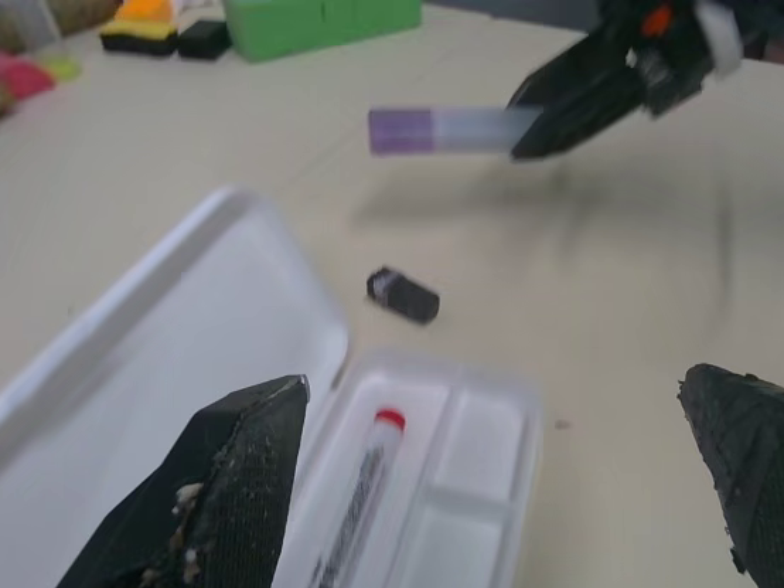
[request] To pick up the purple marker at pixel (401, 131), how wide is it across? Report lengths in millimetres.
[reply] 21 mm
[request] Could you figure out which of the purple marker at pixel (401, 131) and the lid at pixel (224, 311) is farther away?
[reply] the purple marker
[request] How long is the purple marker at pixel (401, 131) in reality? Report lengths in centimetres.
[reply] 8.2 cm
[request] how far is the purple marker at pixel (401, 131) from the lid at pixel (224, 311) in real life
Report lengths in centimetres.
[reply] 13.8 cm
